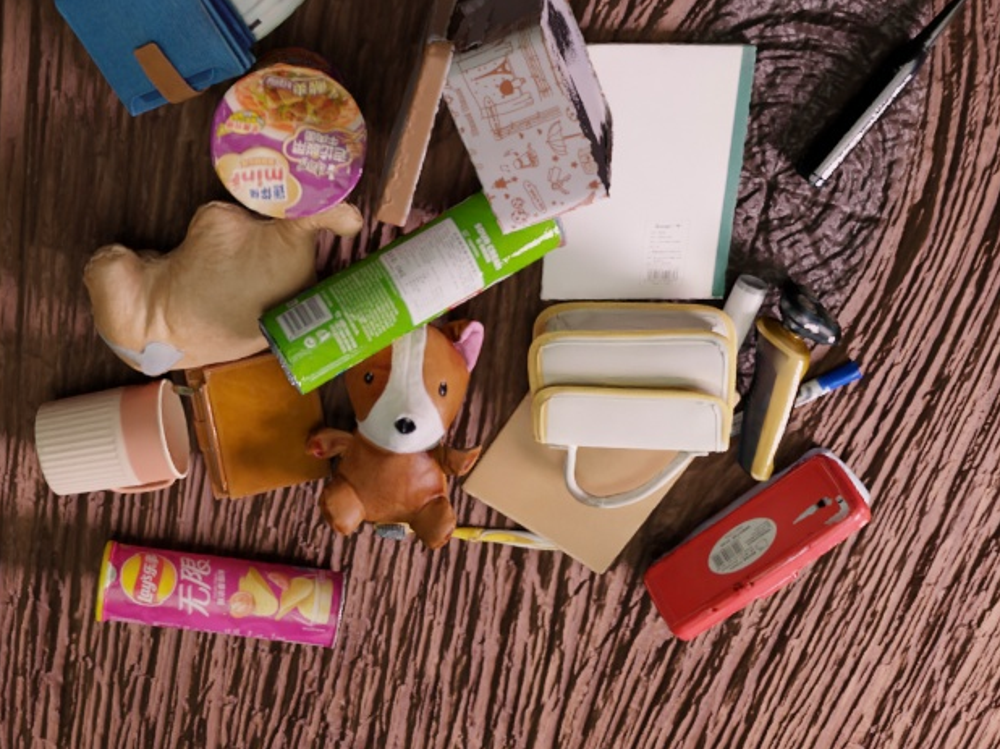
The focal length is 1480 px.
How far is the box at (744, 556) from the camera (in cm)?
130.4
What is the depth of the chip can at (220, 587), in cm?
130.7
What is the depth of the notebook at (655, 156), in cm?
114.8
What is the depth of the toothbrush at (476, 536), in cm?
131.4
